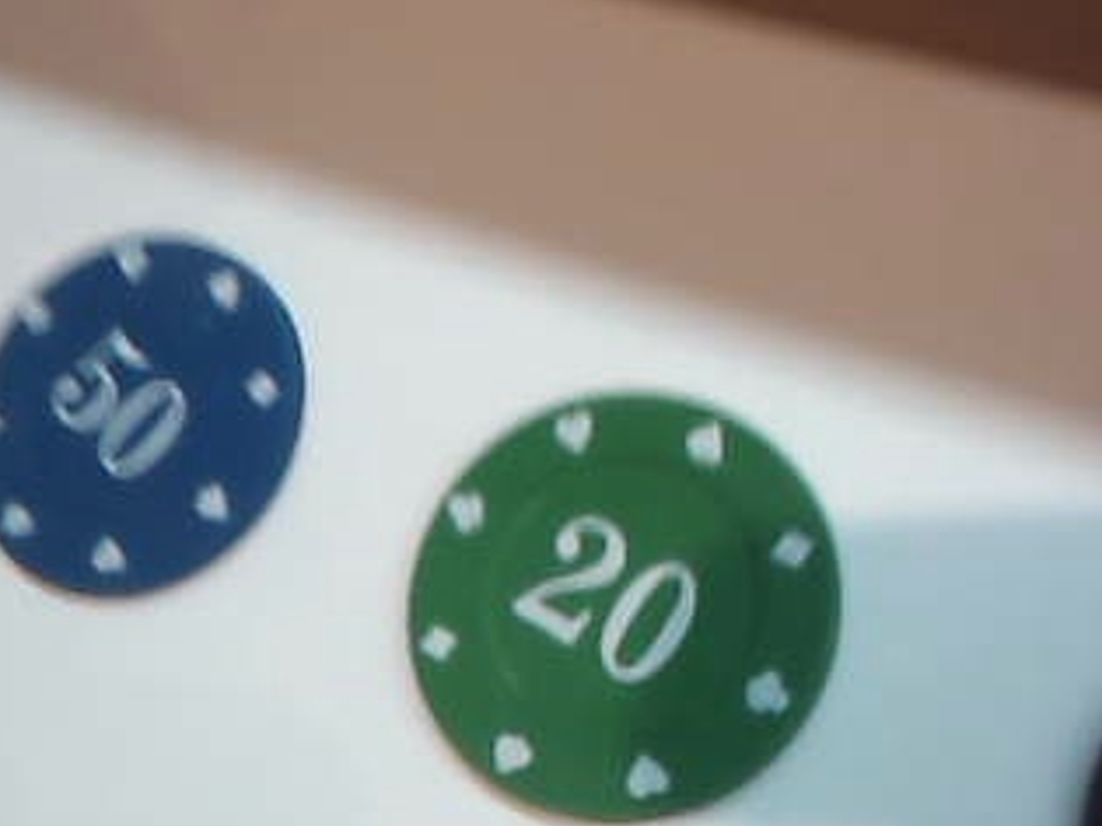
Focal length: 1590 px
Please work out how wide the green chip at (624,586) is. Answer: 3.8 centimetres.
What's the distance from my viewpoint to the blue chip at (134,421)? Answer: 16.1 centimetres.
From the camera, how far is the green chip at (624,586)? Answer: 13.8 centimetres.
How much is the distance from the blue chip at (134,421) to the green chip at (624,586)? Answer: 5.5 centimetres.
